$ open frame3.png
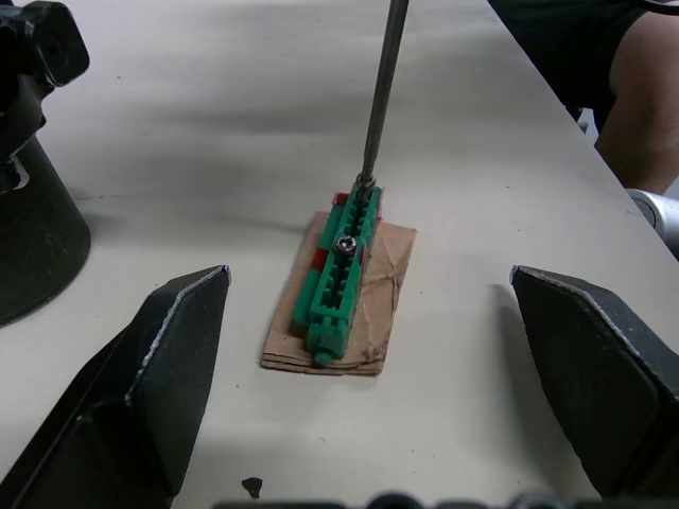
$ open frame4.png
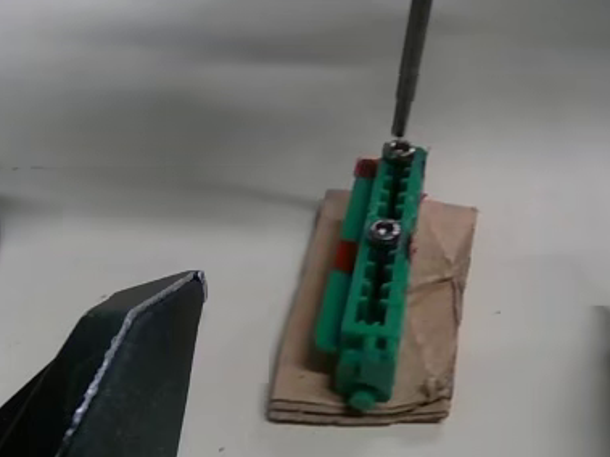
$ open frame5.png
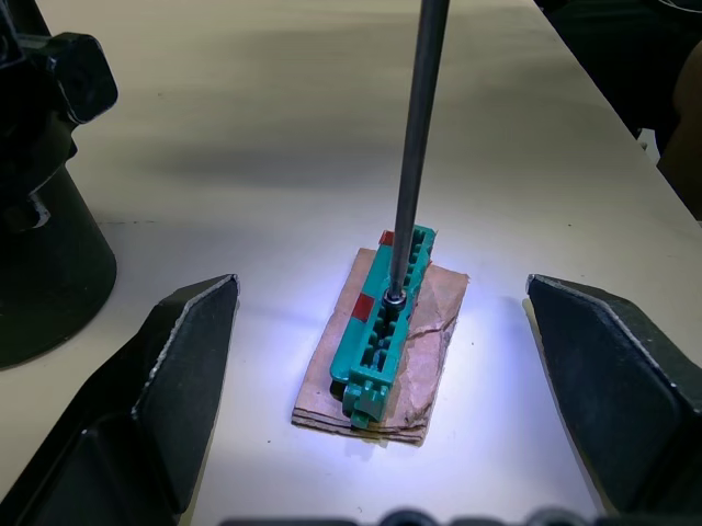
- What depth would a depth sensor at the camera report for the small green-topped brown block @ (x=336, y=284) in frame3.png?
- About 9.8 cm.
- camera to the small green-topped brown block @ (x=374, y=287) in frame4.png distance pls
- About 10.1 cm.
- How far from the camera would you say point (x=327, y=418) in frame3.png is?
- About 8.8 cm.
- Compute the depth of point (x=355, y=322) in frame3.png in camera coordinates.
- About 10.1 cm.
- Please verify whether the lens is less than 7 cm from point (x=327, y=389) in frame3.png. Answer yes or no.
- No.
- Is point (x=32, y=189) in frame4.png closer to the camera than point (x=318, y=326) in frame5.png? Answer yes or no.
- No.
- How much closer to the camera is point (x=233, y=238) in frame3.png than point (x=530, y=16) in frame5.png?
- 14.0 cm.
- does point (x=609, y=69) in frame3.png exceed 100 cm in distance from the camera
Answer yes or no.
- No.
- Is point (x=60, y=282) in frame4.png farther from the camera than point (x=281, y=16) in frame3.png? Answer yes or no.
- No.
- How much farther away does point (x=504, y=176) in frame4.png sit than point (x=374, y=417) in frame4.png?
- About 3.8 cm.
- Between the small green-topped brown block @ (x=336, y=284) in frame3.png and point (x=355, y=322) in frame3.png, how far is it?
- About 1.1 cm.
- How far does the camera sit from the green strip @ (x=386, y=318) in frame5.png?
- About 9.1 cm.
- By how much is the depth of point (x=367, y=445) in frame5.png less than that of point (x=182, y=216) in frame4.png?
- 4.3 cm.
